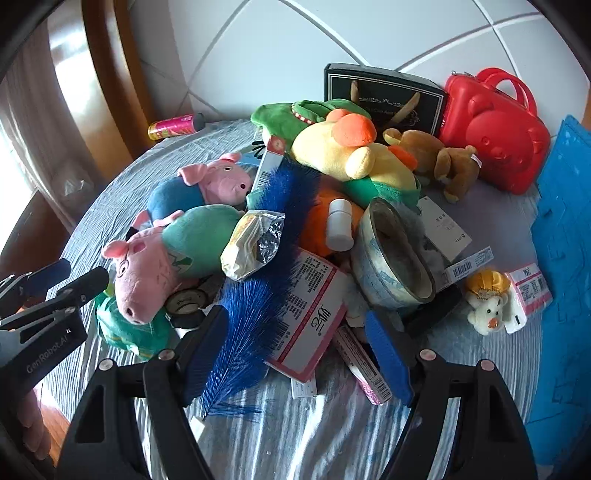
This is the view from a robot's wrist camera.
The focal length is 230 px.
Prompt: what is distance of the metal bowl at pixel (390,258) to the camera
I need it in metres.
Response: The depth is 0.198 metres.

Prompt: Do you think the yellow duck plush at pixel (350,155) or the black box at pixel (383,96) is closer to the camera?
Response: The yellow duck plush.

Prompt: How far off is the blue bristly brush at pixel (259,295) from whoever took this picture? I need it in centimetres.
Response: I'd say 18.4 centimetres.

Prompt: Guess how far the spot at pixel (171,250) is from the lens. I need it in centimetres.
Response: 21.8 centimetres from the camera.

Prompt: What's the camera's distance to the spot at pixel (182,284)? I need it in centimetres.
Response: I'd say 24.0 centimetres.

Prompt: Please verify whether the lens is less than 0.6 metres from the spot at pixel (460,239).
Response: yep

